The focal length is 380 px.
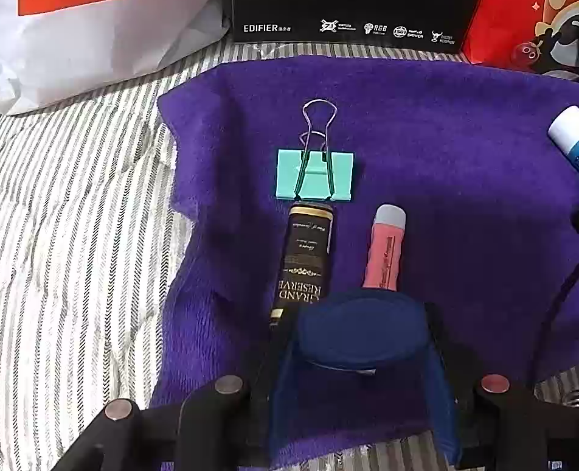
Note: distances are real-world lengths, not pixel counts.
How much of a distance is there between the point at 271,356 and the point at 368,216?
0.420 feet

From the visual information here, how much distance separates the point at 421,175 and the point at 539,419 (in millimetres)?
180

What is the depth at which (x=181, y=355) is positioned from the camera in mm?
136

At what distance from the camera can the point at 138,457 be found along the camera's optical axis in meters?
0.066

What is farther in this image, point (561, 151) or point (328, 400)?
point (561, 151)

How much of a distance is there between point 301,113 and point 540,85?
0.647ft

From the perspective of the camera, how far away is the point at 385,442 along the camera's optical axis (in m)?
0.149

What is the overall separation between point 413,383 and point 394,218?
8.4cm

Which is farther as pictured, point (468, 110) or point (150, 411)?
point (468, 110)

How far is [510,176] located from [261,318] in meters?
0.188

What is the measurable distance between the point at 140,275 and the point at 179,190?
0.053m

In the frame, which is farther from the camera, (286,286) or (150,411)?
(286,286)

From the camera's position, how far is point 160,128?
245mm

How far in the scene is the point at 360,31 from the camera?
11.14 inches

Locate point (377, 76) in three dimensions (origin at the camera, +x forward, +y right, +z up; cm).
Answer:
(22.7, 5.6, 10.6)

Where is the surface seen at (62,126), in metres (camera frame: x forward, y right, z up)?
(0.247, -0.184, 0.081)

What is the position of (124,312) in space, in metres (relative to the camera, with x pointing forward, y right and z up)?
(0.181, -0.088, -0.040)

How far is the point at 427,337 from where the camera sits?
9.2 cm

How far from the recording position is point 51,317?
0.178 metres

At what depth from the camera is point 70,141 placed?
0.238 meters

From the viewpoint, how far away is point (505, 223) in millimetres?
201

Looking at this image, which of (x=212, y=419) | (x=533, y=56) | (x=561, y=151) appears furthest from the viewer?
(x=533, y=56)

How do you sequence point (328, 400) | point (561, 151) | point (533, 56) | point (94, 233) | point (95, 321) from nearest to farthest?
point (328, 400)
point (95, 321)
point (94, 233)
point (561, 151)
point (533, 56)
